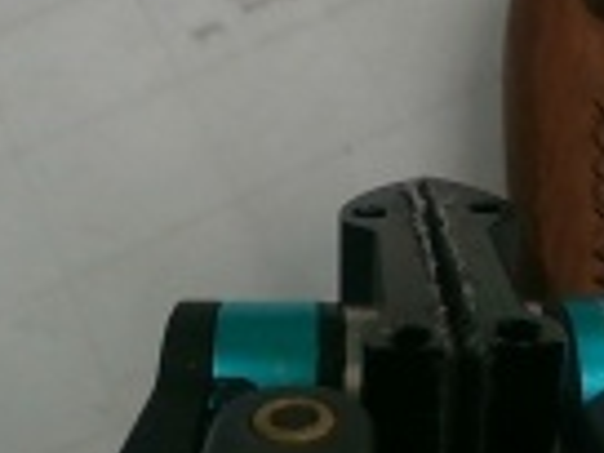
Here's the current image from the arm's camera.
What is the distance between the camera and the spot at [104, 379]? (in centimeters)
11.6
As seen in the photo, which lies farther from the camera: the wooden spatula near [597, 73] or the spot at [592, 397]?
wooden spatula near [597, 73]
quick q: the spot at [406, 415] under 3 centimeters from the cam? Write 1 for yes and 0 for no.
0
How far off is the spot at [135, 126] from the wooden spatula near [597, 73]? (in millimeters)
59
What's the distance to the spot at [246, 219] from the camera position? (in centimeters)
12.2
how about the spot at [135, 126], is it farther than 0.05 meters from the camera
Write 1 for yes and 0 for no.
1
